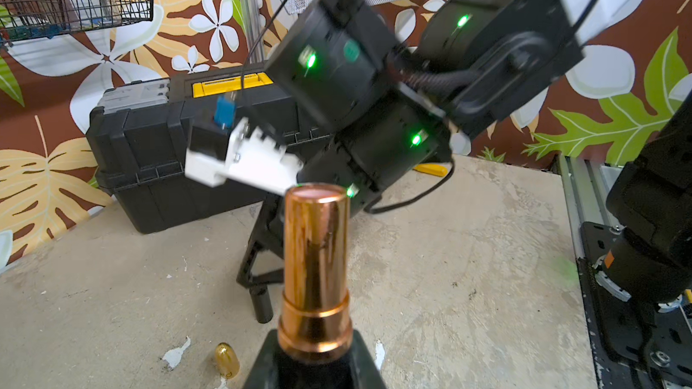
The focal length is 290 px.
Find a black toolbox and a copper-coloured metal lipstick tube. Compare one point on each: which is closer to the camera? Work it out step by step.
Black toolbox: pixel (143, 113), depth ≈ 39.0 cm
Copper-coloured metal lipstick tube: pixel (314, 322), depth ≈ 7.0 cm
Comparison: 7.0 < 39.0
Closer to the camera: copper-coloured metal lipstick tube
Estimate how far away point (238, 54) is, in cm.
77.8
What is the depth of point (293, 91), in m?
0.174
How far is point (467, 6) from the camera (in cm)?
17.6
